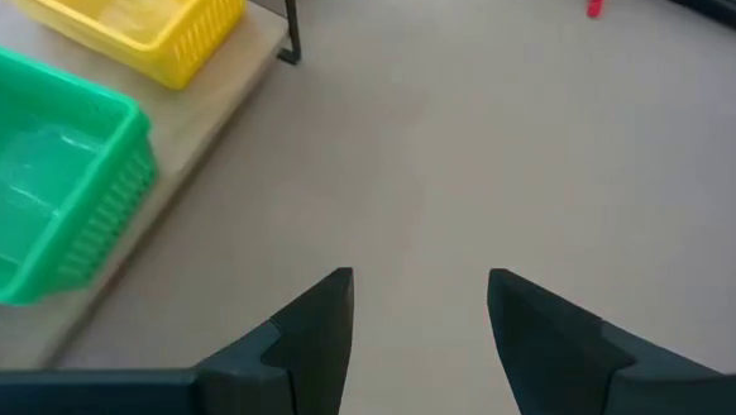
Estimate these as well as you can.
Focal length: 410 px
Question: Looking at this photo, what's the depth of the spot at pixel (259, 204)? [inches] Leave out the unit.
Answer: 12.8

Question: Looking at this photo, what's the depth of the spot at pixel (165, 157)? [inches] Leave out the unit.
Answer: 11.4

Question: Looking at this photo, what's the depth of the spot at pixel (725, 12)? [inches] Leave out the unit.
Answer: 16.4

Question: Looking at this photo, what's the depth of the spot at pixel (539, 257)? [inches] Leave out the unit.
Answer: 12.9

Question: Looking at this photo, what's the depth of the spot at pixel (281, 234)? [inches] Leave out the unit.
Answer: 12.6

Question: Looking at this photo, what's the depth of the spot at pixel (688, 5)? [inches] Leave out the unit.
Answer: 16.8

